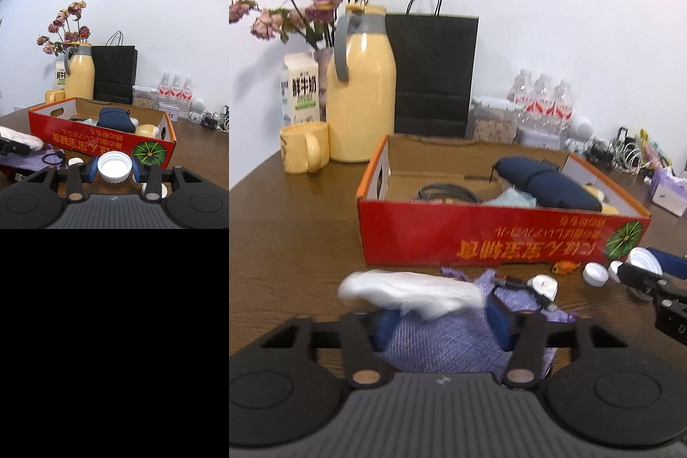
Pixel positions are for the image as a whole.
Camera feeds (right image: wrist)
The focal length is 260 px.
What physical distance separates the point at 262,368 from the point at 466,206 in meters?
0.18

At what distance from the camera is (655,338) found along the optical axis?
19.4cm

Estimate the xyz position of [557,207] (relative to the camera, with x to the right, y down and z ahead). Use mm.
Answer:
(99, -21, 249)

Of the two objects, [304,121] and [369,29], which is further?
[304,121]

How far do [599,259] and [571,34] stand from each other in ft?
2.28

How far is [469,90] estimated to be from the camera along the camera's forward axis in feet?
1.79

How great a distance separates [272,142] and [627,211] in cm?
88.4

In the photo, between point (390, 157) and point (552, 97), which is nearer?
point (390, 157)

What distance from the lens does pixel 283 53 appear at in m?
0.49

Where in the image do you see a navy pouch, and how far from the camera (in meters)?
[545, 185], 0.269 meters

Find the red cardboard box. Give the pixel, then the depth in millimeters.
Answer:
(481, 233), 229 millimeters

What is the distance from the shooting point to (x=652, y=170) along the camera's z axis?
0.71 metres

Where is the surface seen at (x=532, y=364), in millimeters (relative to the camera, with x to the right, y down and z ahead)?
(22, 38, 66)

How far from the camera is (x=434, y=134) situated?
1.945 ft

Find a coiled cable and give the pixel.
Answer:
(446,192)

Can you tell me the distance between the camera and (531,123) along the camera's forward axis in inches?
26.13

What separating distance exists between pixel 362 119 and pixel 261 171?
230mm

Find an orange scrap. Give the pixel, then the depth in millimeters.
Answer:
(565, 267), 258 millimeters

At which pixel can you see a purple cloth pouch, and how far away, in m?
(446, 338), 0.150 m

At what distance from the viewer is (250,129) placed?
580 mm

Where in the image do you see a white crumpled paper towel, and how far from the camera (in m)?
(411,291), 0.147 m

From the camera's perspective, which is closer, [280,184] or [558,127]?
[280,184]

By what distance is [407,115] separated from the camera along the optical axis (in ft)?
1.85
